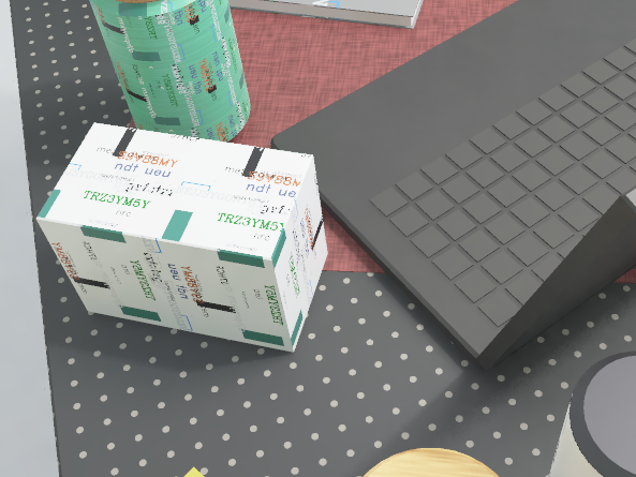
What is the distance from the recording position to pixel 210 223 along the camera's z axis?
415 mm

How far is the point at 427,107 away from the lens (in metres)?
0.551

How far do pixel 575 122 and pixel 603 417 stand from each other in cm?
28.6

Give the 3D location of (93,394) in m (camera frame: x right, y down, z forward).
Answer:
(-0.118, 0.082, 0.462)

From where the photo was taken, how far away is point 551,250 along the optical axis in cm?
47.4

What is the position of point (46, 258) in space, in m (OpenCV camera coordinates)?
(-0.161, 0.012, 0.522)

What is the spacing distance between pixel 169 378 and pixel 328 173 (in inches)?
6.09

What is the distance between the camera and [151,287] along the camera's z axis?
0.451 metres

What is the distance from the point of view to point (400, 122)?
0.545 metres

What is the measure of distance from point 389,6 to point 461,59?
7.6 cm

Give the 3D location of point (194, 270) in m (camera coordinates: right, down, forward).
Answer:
(-0.060, 0.016, 0.426)

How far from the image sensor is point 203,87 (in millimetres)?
517

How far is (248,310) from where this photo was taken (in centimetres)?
44.2

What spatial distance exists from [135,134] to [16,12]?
0.282 metres

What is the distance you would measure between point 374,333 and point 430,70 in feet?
0.649

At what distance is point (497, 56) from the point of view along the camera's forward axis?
57.5cm

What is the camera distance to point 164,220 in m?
0.419
